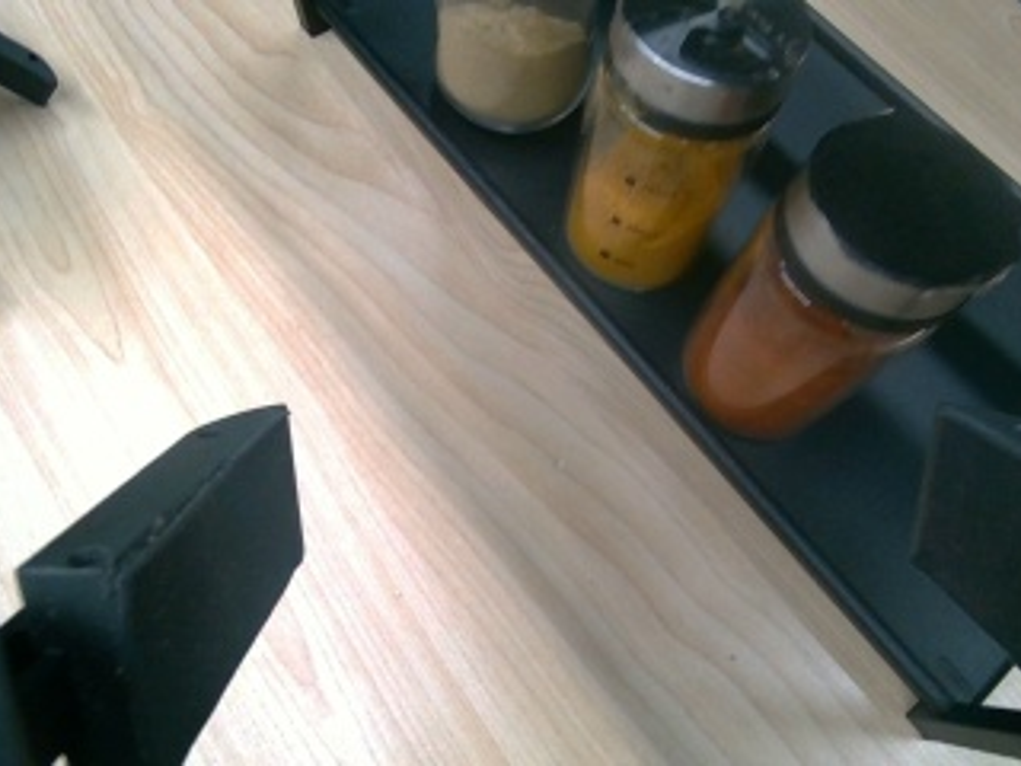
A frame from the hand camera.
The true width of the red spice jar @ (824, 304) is 55 mm.
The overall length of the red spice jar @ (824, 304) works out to 125 mm.
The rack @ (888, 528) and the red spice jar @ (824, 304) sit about 127 mm from each other.
